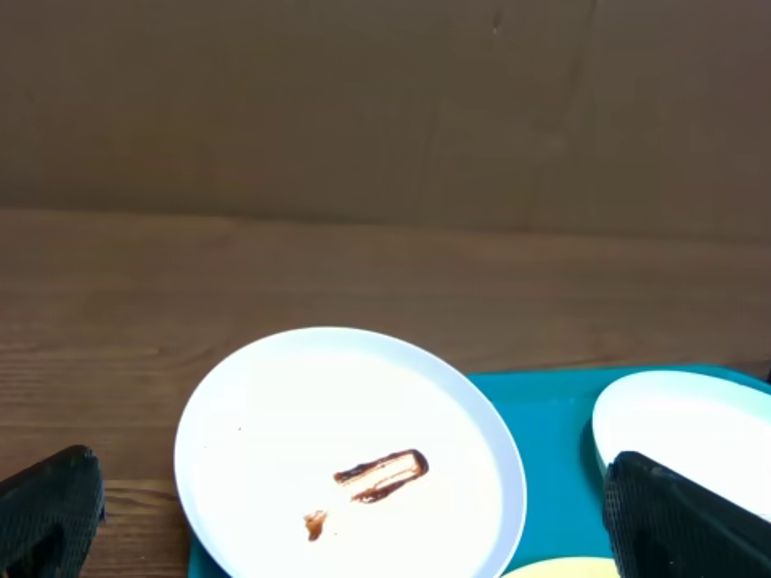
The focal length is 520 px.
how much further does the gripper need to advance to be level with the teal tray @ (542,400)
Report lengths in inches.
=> 8.7 in
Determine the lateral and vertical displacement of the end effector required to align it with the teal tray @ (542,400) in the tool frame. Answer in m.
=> 0.130 m right / 0.156 m down
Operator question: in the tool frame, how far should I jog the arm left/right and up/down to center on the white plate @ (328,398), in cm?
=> 1.6 cm left / 12.9 cm down
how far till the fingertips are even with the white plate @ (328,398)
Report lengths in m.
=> 0.188 m
